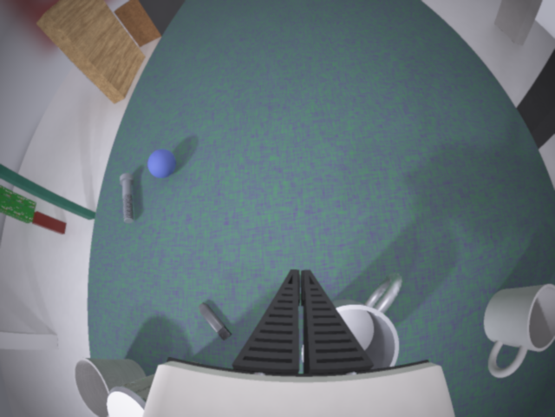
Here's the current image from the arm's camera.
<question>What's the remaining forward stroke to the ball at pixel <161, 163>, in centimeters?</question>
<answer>17.3 cm</answer>
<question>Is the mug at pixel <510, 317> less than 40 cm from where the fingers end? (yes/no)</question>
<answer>yes</answer>
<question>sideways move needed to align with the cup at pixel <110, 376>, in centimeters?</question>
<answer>left: 20.5 cm</answer>
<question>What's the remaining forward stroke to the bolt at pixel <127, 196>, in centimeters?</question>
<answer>16.5 cm</answer>
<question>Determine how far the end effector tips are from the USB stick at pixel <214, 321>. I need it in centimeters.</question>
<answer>15.3 cm</answer>
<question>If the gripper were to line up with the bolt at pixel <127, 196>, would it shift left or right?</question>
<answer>left</answer>
